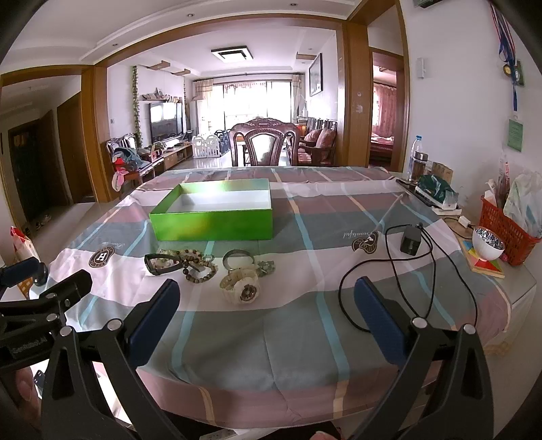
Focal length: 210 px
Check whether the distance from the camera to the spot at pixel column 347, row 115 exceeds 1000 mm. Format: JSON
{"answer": true}
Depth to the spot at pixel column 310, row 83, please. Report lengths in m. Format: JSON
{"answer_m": 4.278}
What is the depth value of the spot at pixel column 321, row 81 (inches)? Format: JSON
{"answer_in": 127.1}
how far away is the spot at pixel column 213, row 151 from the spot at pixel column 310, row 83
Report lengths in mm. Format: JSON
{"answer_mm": 2972}
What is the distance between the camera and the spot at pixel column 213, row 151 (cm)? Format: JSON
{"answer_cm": 486.1}
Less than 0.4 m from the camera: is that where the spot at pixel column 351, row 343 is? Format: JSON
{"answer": true}
